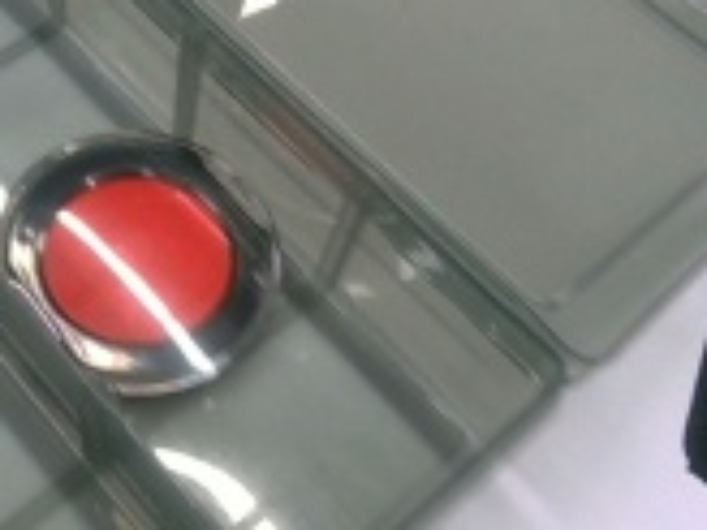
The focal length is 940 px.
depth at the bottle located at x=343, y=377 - Bottle not found.
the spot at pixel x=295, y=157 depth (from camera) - 20 cm.
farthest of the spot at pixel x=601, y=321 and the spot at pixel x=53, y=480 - The spot at pixel x=601, y=321.
